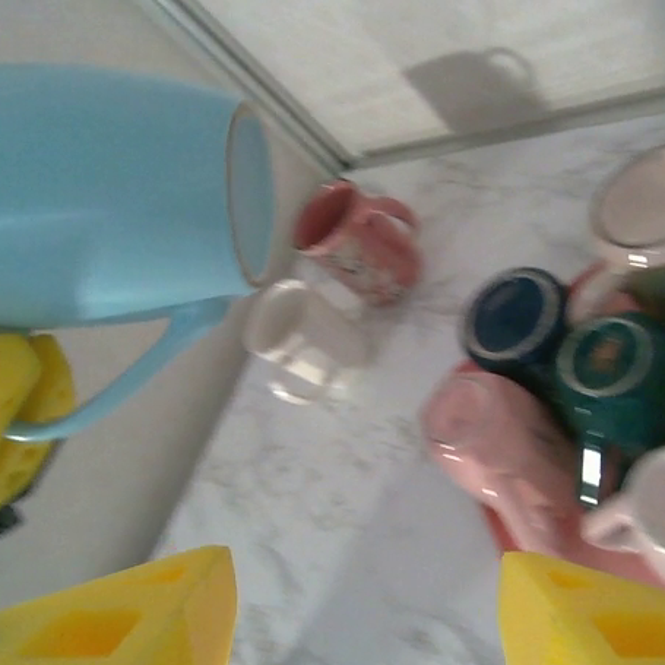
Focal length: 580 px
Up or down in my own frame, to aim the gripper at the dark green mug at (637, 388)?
down
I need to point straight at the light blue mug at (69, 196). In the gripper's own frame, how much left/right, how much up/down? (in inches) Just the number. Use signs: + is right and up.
[-3.0, +1.9]
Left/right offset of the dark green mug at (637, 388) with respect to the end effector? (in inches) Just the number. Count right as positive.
+5.4
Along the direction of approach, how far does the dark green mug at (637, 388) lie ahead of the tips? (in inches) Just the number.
7.5
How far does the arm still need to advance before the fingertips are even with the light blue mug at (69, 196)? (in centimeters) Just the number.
7.6
